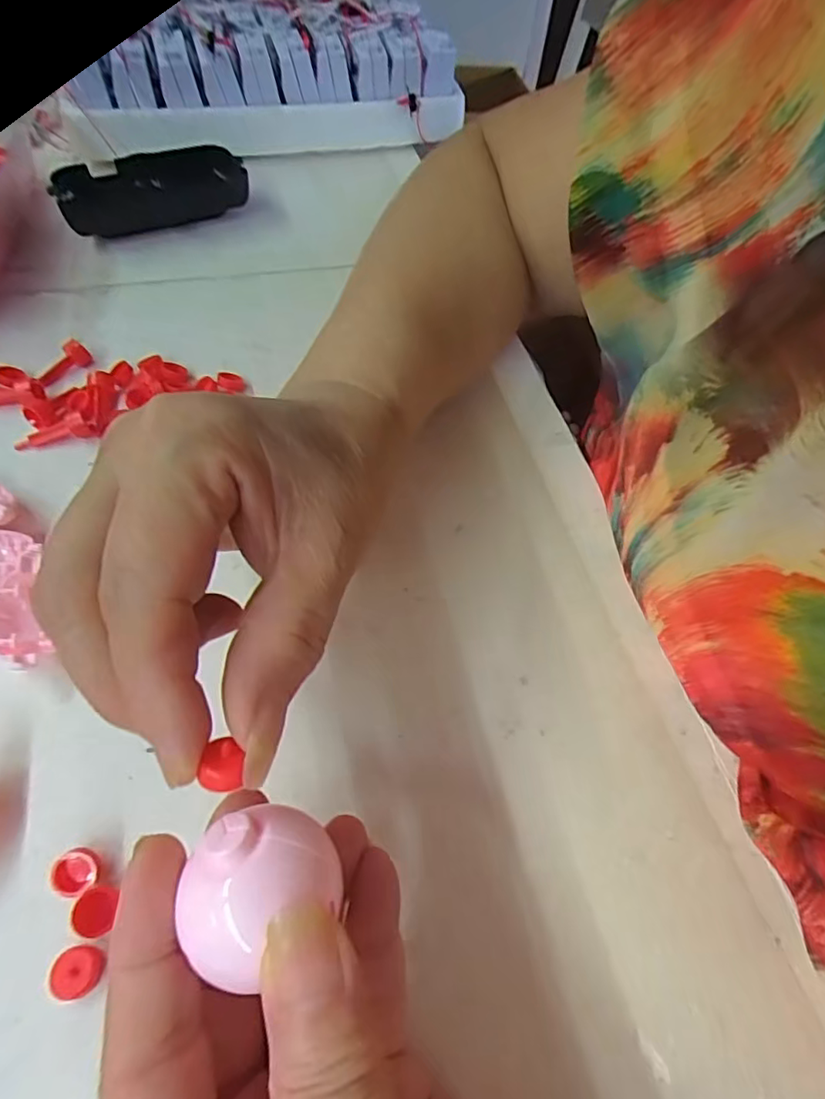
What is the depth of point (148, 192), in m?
0.343
